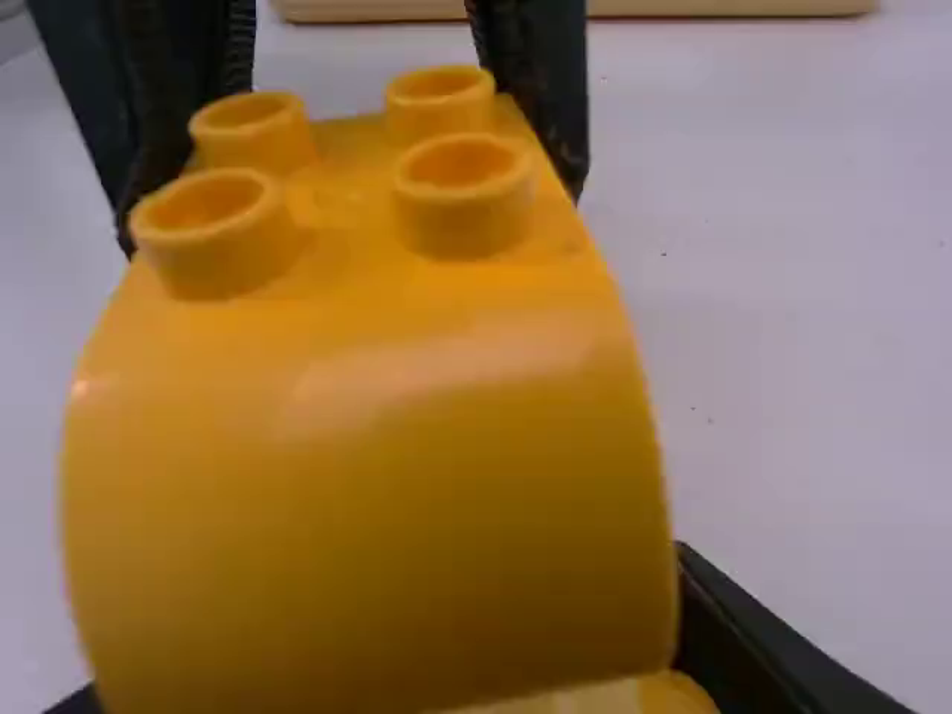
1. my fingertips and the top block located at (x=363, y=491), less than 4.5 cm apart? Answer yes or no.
No
